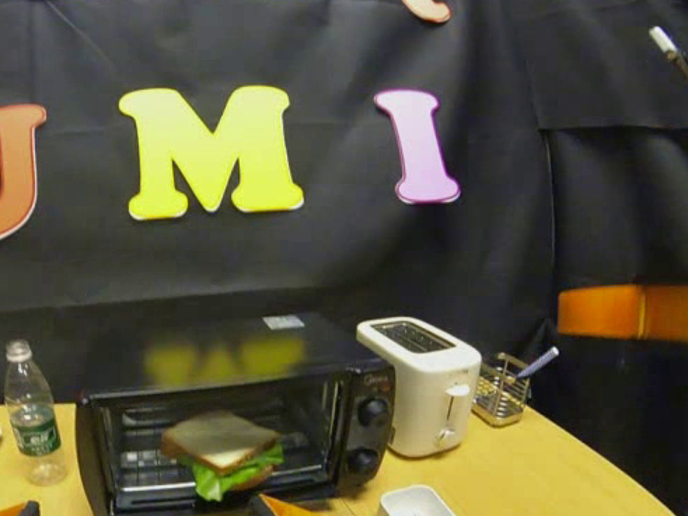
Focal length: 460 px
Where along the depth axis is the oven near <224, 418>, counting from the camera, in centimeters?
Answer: About 48.7 cm.
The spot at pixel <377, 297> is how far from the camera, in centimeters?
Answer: Looks like 93.9 cm.
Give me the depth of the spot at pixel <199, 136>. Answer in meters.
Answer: The spot at pixel <199, 136> sits about 0.800 m away.
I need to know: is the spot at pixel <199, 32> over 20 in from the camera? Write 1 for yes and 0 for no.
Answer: 1
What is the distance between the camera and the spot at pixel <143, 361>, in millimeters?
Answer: 432 mm from the camera.
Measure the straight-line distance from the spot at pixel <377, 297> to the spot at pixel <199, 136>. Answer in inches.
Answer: Roughly 19.9 in in a straight line.
